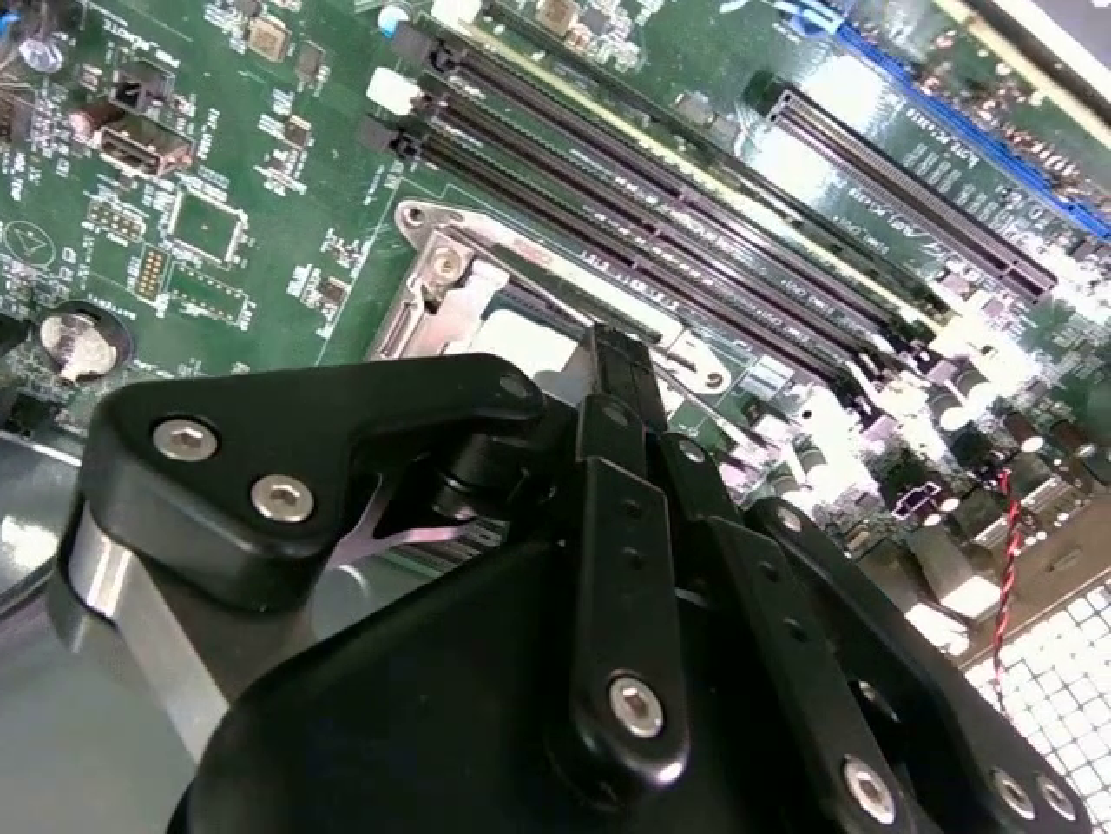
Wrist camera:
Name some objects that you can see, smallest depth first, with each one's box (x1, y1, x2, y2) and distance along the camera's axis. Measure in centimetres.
- green motherboard: [0, 0, 1111, 438], 16.8 cm
- red twisted wire: [993, 471, 1022, 714], 18.7 cm

